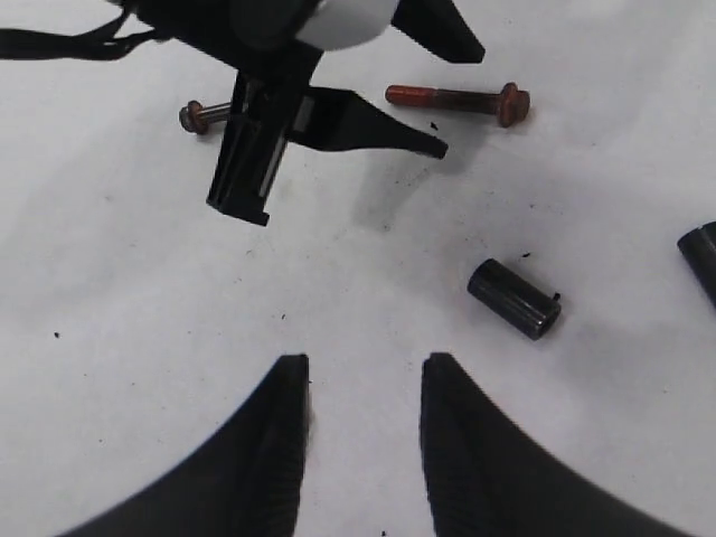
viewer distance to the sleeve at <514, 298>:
21.6 cm.
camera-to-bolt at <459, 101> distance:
26.1 cm.
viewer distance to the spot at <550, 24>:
26.8 cm.
